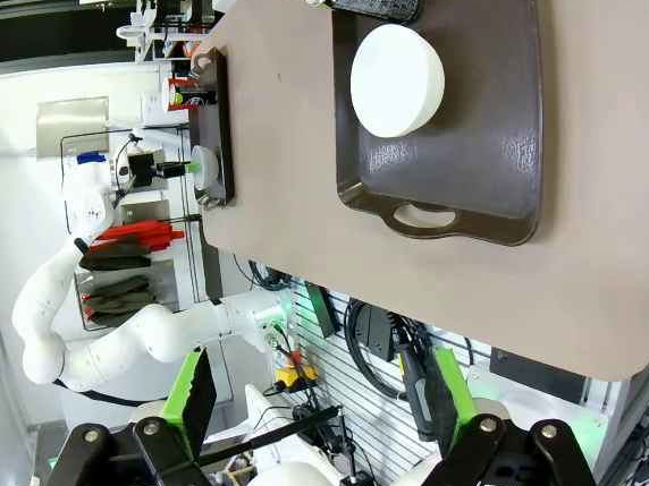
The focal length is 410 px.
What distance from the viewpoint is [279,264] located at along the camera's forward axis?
79.3 centimetres

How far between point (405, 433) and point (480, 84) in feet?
2.193

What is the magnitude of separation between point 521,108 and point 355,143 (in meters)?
0.239

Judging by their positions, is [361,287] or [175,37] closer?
[361,287]

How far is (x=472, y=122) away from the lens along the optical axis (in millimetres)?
362

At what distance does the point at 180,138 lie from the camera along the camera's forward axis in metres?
4.271

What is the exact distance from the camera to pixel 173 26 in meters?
2.784

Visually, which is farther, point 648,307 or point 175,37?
point 175,37

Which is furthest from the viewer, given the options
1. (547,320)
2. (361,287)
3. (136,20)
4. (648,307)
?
(136,20)

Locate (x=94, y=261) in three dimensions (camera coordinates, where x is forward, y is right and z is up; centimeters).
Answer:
(384.2, -239.4, -18.7)

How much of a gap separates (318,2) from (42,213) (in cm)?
454.7

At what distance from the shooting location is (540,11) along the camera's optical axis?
0.275 metres

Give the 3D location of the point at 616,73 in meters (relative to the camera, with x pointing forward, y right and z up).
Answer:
(0.234, 0.219, 0.127)

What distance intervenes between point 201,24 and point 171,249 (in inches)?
97.74

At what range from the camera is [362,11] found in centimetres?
36.4

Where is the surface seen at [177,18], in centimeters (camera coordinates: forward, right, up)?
(279.7, -115.6, 179.0)

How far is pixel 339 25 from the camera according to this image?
47.2cm

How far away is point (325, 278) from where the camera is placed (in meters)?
0.649

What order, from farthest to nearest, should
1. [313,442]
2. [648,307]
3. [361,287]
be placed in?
[313,442]
[361,287]
[648,307]

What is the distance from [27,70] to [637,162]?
16.572 ft

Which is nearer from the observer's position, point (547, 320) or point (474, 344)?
point (547, 320)

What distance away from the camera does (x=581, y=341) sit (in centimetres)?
29.6

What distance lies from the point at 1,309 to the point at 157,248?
2044 millimetres
